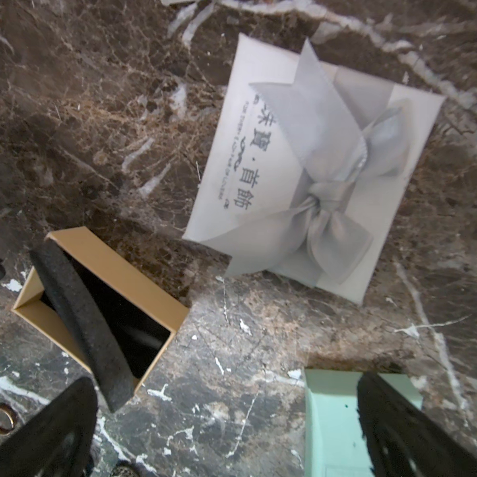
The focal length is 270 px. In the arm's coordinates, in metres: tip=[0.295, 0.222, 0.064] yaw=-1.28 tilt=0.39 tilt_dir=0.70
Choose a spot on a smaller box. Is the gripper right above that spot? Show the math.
Smaller box: pixel (143, 313)
Spot straight below the gripper: (242, 324)
Gap right in the picture ≈ -0.047 m
Gap up in the picture ≈ 0.011 m
Picture right, in the arm's axes = (cos(yaw), sin(yaw)) = (cos(-1.28), sin(-1.28)) = (0.287, -0.958)
Picture up, in the arm's axes = (-sin(yaw), cos(yaw)) = (0.958, 0.287)
Move = gap right · picture right + gap up · picture up = -0.047 · (0.287, -0.958) + 0.011 · (0.958, 0.287) = (-0.003, 0.048) m
Target = tip + move = (0.295, 0.222) + (-0.003, 0.048) = (0.292, 0.270) m
Length of the move = √((-0.003)² + 0.048²) = 0.048 m
Lined up (within 0.02 m)? 0.048 ≥ 0.02, so no
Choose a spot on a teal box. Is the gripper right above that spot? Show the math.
Teal box: pixel (336, 446)
Spot straight below the gripper: (242, 324)
Gap right in the picture ≈ 0.049 m
Gap up in the picture ≈ -0.047 m
Picture right, in the arm's axes = (cos(yaw), sin(yaw)) = (cos(-1.28), sin(-1.28)) = (0.287, -0.958)
Picture up, in the arm's axes = (-sin(yaw), cos(yaw)) = (0.958, 0.287)
Move = gap right · picture right + gap up · picture up = 0.049 · (0.287, -0.958) + (-0.047) · (0.958, 0.287) = (-0.031, -0.060) m
Target = tip + move = (0.295, 0.222) + (-0.031, -0.060) = (0.264, 0.162) m
Length of the move = √((-0.031)² + (-0.060)²) = 0.068 m
Lined up (within 0.02 m)? 0.068 ≥ 0.02, so no
